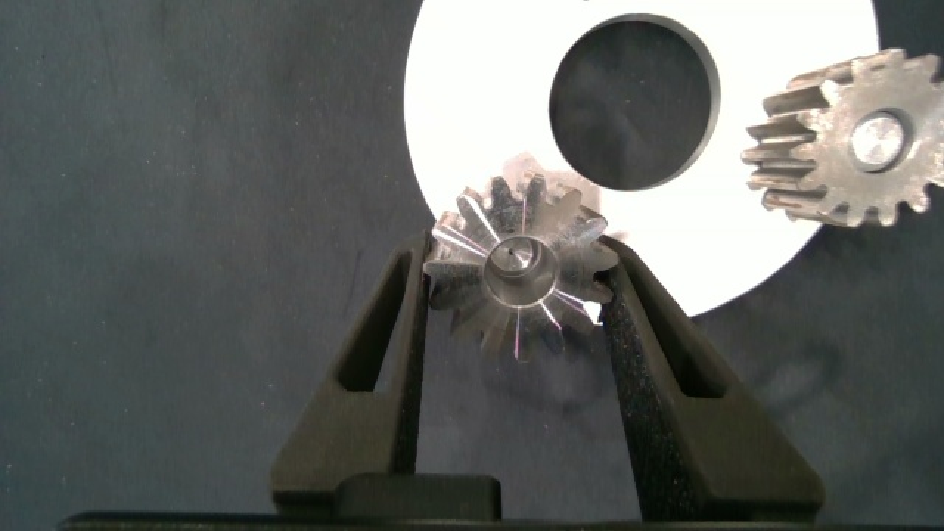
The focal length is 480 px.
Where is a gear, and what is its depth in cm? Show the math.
Pixel: (847, 155)
Endpoints: (842, 64), (842, 224)
Span in the image = 224 - 64 = 160 px
Actual span ≈ 4.1 cm
Depth = focal length × actual span / span in the image = 480 × 4.1 / 160 = 12.3 cm
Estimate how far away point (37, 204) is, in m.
0.169
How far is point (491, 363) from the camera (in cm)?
17.3
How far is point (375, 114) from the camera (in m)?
0.156
